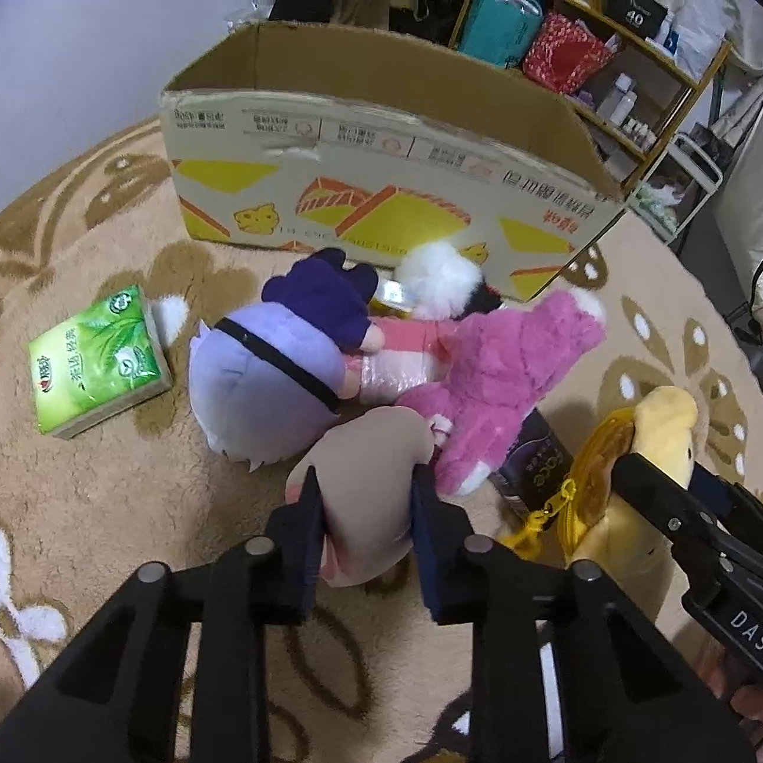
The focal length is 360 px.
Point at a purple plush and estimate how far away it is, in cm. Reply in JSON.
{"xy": [279, 377], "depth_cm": 13.6}
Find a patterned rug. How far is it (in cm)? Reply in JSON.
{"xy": [79, 500], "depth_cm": 13.3}
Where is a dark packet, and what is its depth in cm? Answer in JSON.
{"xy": [535, 471], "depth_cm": 17.9}
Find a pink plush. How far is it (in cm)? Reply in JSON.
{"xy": [502, 377], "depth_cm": 12.8}
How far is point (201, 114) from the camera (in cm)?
11.4
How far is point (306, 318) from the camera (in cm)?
15.2
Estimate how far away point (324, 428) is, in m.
0.158
